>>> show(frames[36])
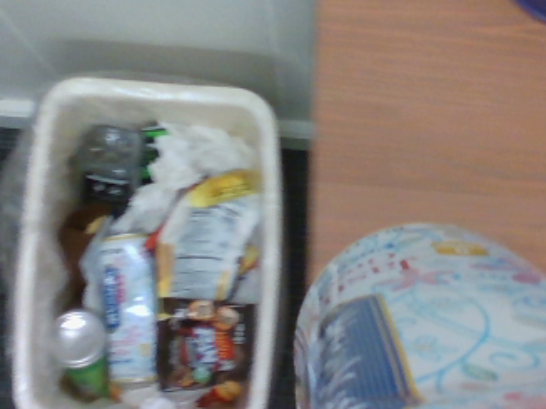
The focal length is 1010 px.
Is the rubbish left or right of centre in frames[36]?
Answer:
left
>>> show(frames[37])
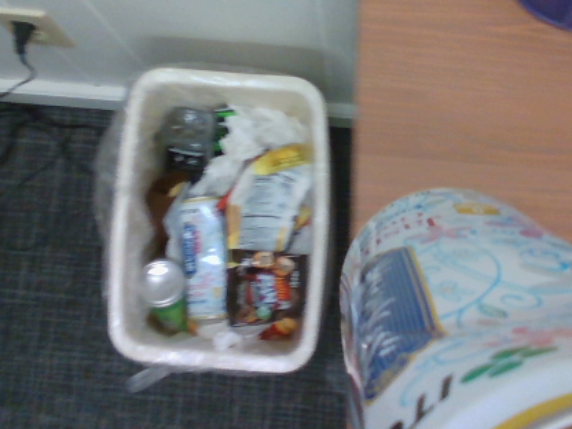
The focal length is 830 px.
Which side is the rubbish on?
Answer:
left
